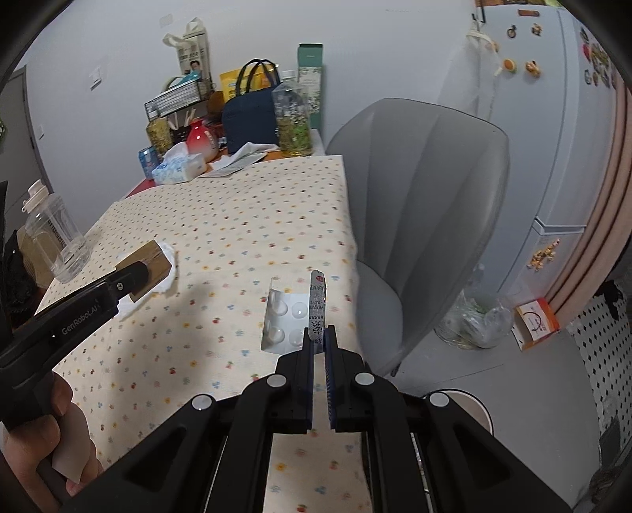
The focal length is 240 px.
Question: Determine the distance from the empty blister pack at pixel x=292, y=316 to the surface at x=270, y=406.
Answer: 0.081m

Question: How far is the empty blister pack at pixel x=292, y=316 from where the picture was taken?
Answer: 0.148m

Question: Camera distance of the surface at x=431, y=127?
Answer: 0.419m

